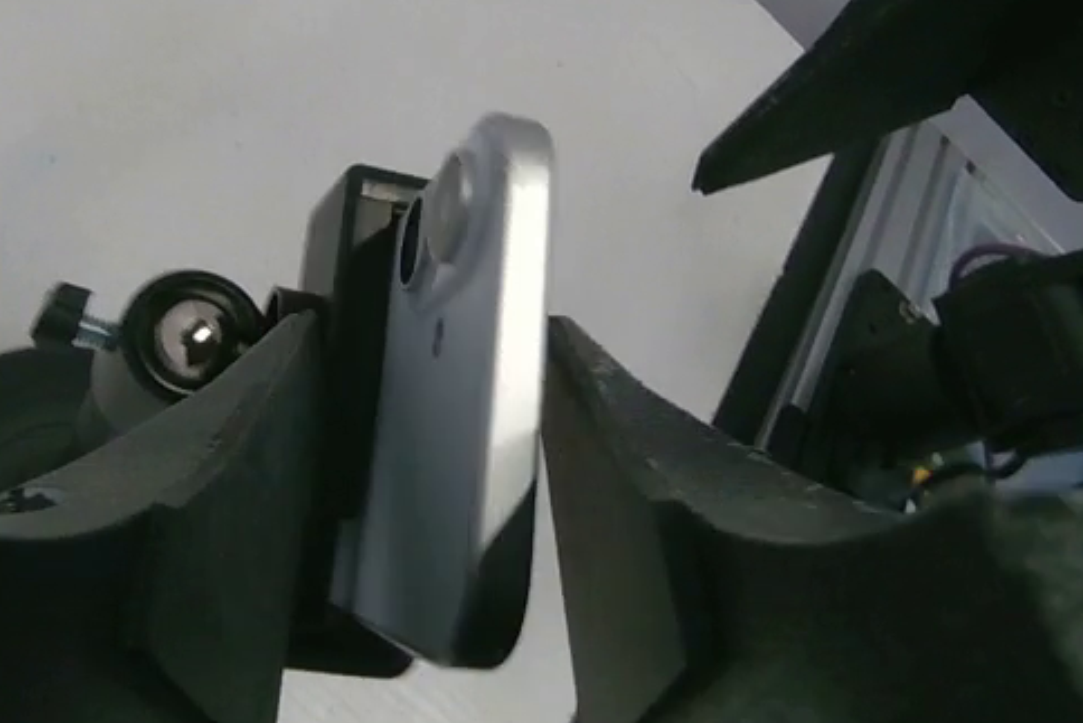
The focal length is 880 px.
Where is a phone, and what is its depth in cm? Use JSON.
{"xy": [435, 556], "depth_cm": 12.1}
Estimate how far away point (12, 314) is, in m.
0.312
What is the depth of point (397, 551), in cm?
13.3
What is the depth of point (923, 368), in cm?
44.6
